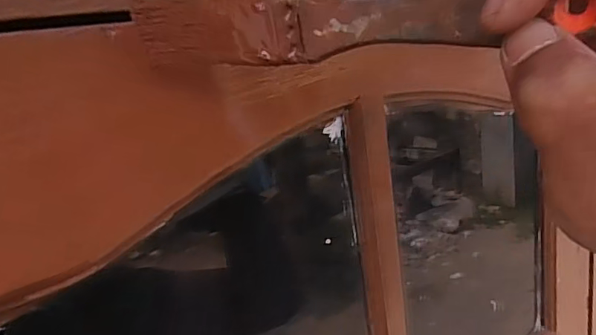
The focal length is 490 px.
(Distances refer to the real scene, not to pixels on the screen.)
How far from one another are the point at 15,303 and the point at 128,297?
0.308 metres

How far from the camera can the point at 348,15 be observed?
5.84 inches

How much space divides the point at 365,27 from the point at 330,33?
1.3 cm

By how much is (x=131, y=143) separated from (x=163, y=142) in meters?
0.014

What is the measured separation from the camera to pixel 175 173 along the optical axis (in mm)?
227

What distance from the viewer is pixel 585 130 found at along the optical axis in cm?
10.3

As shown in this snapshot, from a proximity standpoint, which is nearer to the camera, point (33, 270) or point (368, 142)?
point (33, 270)

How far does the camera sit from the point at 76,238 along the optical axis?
203 mm

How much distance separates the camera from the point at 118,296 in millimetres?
485

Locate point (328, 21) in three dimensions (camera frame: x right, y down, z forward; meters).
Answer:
(0.010, -0.045, 0.152)

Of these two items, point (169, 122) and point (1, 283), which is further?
point (169, 122)

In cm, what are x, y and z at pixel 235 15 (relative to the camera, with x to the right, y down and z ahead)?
(-2.1, -5.2, 17.3)

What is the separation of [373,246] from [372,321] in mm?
55

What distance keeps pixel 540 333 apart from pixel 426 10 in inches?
19.72

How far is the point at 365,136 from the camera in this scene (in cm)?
30.3

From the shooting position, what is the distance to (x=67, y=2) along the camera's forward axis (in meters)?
0.192

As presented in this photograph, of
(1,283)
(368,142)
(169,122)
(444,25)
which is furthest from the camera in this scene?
(368,142)

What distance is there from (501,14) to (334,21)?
0.176 ft

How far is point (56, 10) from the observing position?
191mm

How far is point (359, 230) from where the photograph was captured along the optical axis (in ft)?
1.040

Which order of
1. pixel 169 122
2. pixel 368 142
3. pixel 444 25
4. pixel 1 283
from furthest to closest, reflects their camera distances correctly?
pixel 368 142
pixel 169 122
pixel 1 283
pixel 444 25

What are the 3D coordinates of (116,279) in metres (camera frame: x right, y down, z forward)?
(-0.172, 0.108, 0.480)
